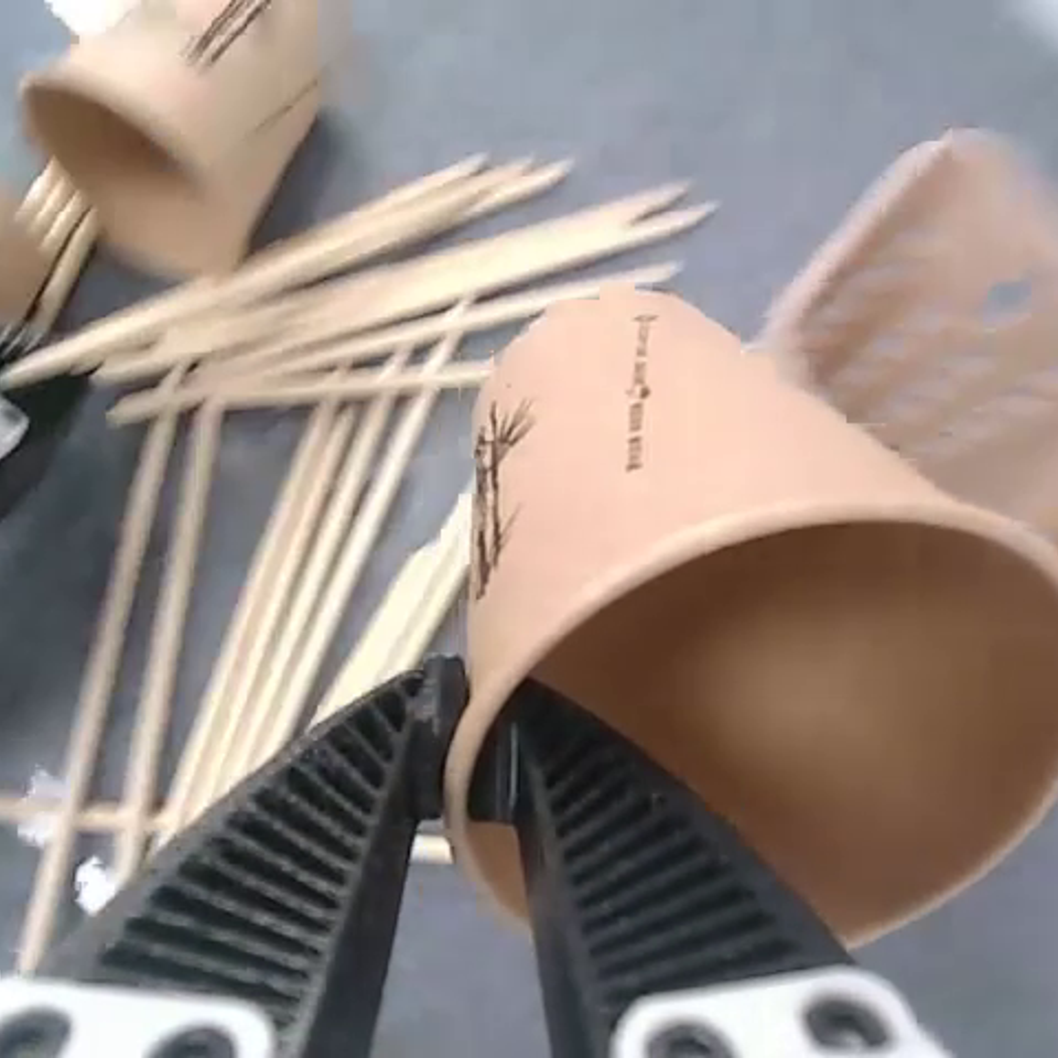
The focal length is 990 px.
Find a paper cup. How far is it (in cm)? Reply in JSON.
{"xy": [173, 115], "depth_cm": 27.2}
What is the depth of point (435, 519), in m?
0.334
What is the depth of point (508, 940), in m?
0.305
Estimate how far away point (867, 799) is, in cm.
15.6
